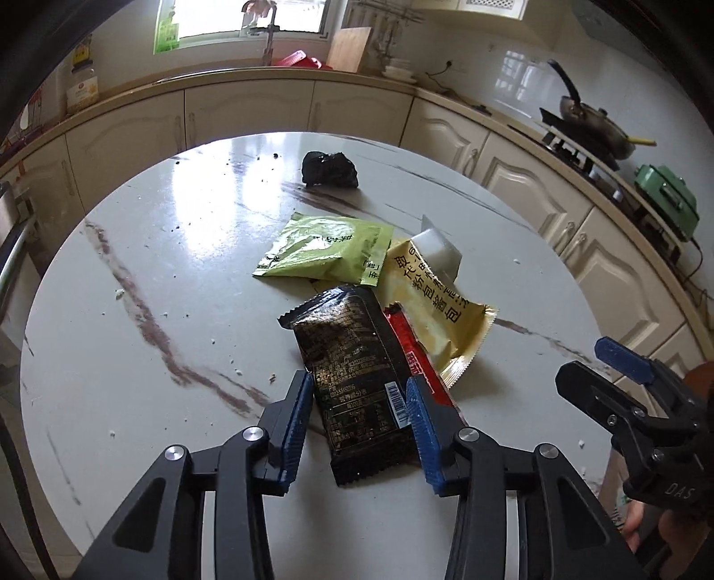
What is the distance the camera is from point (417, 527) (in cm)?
10.9

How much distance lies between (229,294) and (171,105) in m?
0.866

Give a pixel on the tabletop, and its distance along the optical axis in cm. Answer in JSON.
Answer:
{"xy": [134, 357], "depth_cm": 12.7}

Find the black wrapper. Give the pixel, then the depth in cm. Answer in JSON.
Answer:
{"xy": [357, 370], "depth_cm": 13.5}

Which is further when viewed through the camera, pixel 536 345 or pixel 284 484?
pixel 536 345

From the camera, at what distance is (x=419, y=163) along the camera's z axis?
1.305 ft

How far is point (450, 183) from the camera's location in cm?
37.0

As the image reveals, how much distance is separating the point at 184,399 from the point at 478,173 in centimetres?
103.0

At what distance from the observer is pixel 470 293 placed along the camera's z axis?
0.725 ft

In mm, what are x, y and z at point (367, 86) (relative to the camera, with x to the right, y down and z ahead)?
(29, -846, 812)

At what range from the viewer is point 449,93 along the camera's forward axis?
1.303 metres

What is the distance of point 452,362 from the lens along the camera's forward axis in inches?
6.41

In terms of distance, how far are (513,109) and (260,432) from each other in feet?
5.658

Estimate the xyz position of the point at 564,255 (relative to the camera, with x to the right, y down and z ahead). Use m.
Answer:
(0.605, -0.170, 0.670)

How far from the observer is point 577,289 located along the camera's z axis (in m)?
0.282

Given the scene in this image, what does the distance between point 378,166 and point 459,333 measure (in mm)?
284

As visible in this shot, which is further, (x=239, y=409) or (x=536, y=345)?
(x=536, y=345)

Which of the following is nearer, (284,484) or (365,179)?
(284,484)

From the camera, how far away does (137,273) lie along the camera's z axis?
16.3cm
